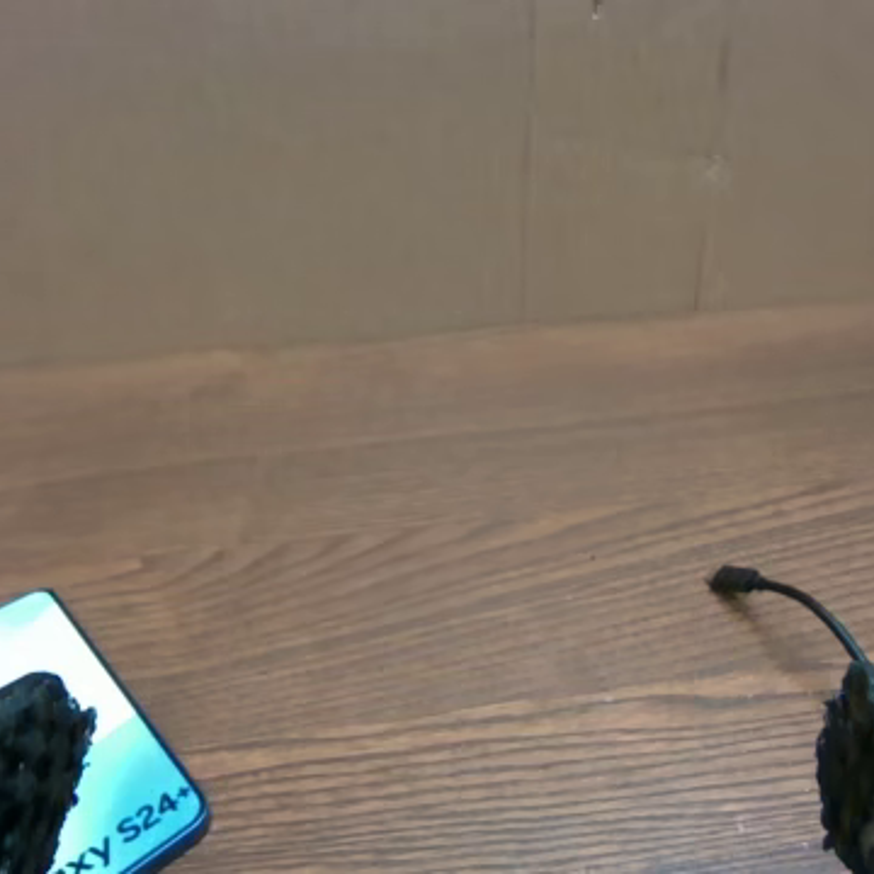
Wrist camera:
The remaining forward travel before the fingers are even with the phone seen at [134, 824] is 10.3 cm.
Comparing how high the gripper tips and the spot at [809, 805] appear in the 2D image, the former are higher.
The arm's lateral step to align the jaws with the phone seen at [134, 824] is 10.6 cm to the left.
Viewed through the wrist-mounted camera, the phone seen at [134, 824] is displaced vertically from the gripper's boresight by 15.3 cm down.
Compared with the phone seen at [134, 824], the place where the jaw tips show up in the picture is higher.
